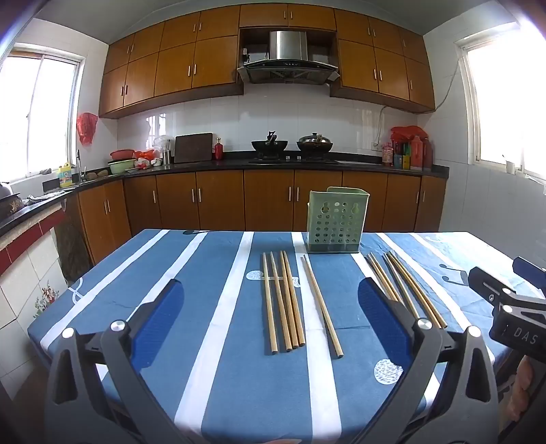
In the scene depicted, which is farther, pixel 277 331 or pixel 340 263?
pixel 340 263

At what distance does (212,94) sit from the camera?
174.6 centimetres

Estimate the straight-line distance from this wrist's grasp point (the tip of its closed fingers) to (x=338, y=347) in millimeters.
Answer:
169

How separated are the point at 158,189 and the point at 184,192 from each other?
0.258 m

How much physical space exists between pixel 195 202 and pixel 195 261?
1293 mm

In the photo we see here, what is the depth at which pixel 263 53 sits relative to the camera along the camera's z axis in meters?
1.676

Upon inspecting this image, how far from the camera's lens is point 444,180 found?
151.0cm

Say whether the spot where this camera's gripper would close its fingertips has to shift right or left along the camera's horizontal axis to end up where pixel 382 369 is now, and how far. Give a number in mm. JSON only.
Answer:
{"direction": "right", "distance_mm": 131}

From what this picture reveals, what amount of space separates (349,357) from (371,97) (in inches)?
86.62

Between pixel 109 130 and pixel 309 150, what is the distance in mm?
2327

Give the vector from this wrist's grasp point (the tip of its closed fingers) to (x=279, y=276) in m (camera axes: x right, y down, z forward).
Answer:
(0.013, 0.066, 0.259)

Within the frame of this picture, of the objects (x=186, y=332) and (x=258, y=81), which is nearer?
(x=186, y=332)

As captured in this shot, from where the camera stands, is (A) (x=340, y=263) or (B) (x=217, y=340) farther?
(A) (x=340, y=263)

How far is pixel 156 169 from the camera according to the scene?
5.272ft

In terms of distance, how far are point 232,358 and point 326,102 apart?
224.9 centimetres

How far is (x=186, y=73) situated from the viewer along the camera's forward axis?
4.700ft

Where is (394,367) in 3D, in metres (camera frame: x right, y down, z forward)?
(0.148, 0.175, 0.176)

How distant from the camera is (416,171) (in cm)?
152.3

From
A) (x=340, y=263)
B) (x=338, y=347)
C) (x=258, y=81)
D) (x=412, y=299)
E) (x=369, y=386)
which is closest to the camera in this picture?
(x=369, y=386)

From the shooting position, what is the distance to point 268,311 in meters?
0.290

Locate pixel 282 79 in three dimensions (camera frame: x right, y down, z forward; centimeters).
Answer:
(9.5, -138.6, 168.4)

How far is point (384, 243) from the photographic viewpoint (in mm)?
526

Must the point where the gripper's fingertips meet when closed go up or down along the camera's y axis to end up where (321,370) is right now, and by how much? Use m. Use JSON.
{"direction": "down", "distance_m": 0.134}

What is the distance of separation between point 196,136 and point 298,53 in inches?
51.60

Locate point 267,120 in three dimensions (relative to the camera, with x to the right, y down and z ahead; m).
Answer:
(-0.056, -1.027, 1.936)

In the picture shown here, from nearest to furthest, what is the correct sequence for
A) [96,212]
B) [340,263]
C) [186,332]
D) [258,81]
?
1. [186,332]
2. [340,263]
3. [96,212]
4. [258,81]

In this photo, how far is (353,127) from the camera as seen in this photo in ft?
6.342
